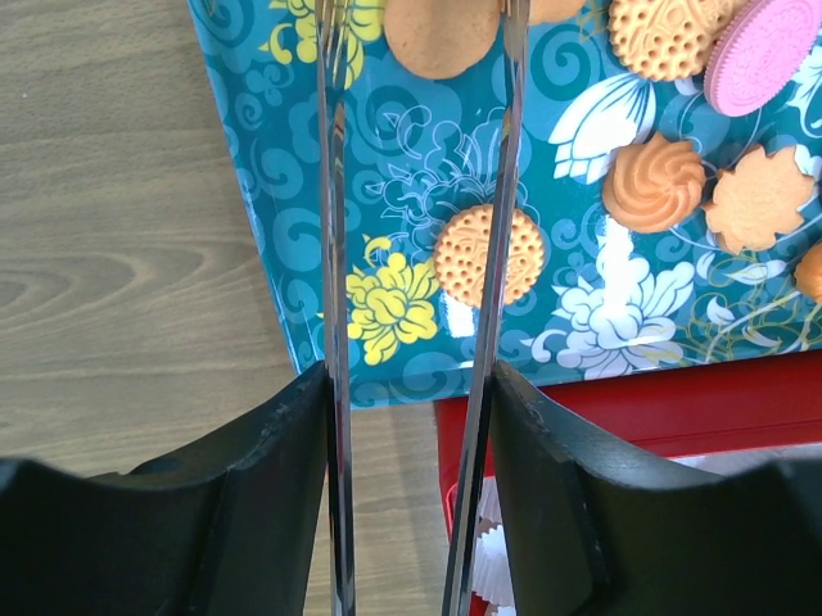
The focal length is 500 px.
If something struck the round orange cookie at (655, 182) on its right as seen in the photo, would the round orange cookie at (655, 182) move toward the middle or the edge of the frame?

the middle

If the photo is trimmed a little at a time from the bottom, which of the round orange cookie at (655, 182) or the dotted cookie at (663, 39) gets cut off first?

the round orange cookie

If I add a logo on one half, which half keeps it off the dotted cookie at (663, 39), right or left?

left

